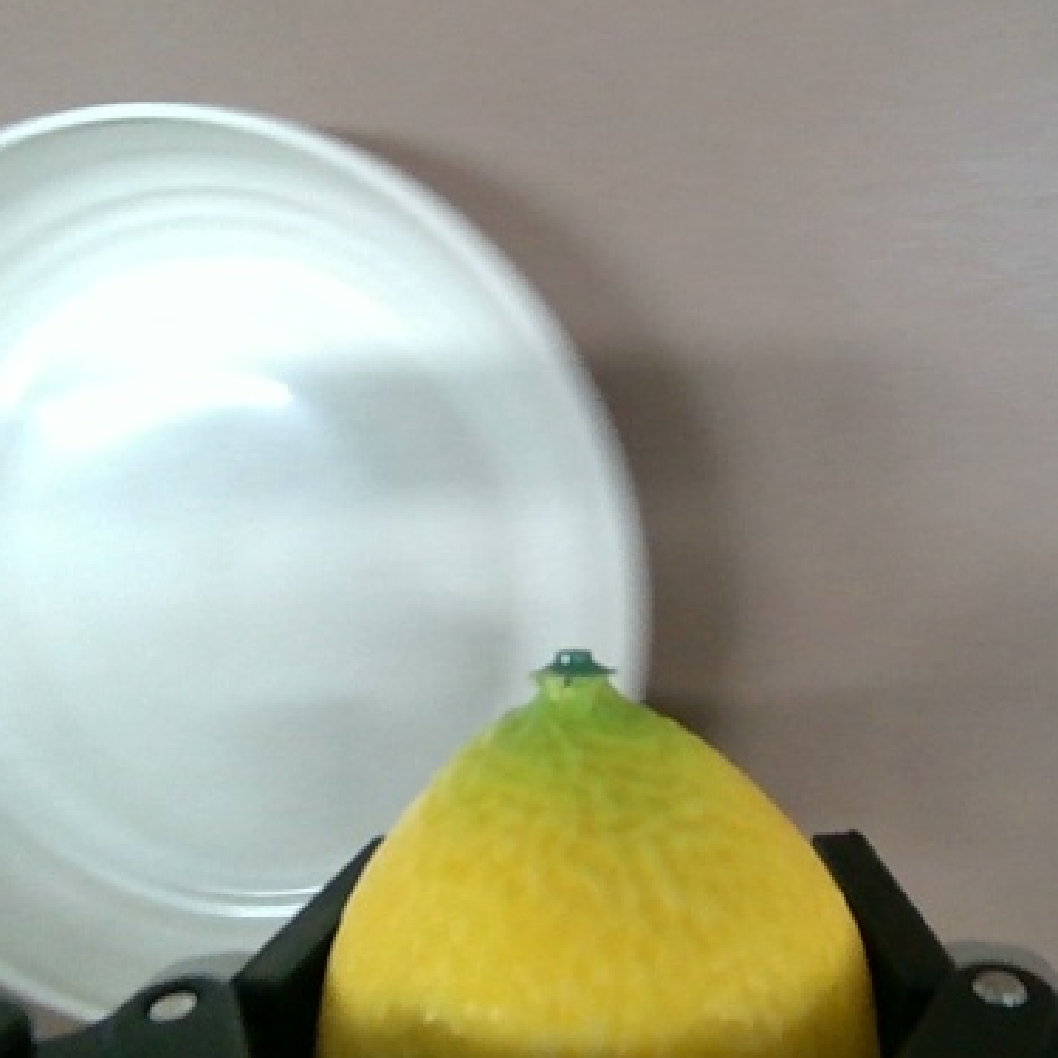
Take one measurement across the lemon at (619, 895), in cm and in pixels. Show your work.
Actual size ≈ 5.2 cm
Endpoints: (351, 895), (839, 895)
Apparent size = 839 − 351 = 488 px
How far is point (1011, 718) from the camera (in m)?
0.230
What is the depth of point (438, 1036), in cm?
9.5
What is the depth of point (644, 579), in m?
0.237
